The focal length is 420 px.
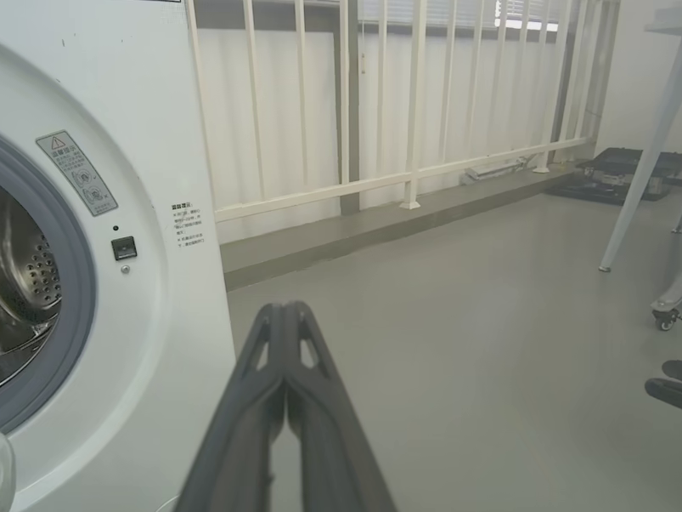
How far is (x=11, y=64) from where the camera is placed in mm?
287

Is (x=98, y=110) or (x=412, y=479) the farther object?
(x=412, y=479)

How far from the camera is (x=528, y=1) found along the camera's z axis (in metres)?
1.65

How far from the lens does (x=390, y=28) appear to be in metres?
1.37

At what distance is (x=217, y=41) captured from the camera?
45.28 inches

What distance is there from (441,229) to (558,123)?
90.9cm

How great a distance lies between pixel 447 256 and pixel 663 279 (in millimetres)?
611

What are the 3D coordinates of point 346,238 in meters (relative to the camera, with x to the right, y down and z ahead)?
(0.016, -0.063, 1.538)

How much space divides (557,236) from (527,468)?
114.2cm

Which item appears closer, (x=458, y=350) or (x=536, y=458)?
(x=536, y=458)

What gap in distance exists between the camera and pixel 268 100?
4.304 ft

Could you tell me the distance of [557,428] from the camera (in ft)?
2.62

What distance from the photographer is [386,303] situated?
3.984 feet

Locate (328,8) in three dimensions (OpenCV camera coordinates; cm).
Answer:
(-4.0, -75.1, 125.6)

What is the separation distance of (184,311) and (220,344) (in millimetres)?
64

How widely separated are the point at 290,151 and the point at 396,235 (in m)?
0.52

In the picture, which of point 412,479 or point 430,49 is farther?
point 430,49

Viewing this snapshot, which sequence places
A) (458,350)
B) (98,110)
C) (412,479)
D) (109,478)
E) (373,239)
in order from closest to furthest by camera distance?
(98,110), (109,478), (412,479), (458,350), (373,239)

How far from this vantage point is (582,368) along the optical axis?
0.95 metres

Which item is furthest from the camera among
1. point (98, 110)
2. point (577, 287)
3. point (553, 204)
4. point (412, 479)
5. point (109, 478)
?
point (553, 204)

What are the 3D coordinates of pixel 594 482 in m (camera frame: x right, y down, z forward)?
(0.385, 0.346, 0.696)

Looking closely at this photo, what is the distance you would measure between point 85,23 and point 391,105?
51.74 inches

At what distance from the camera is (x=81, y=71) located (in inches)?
12.41
